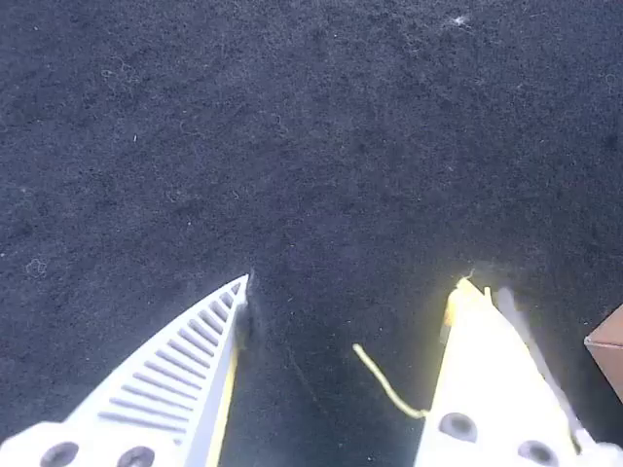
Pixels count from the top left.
- Does the camera see point 496,17 at a greater distance than point 367,278?
= yes
- how far point 496,17 from point 327,60
Give it in centimeters.
= 11.0
- Point 584,176 is how far from the camera, in centimeters?
= 25.4
- Point 183,399 or point 101,123, farther from camera?
= point 101,123
- Which has the larger depth value, point 67,113 or point 327,60?
= point 327,60
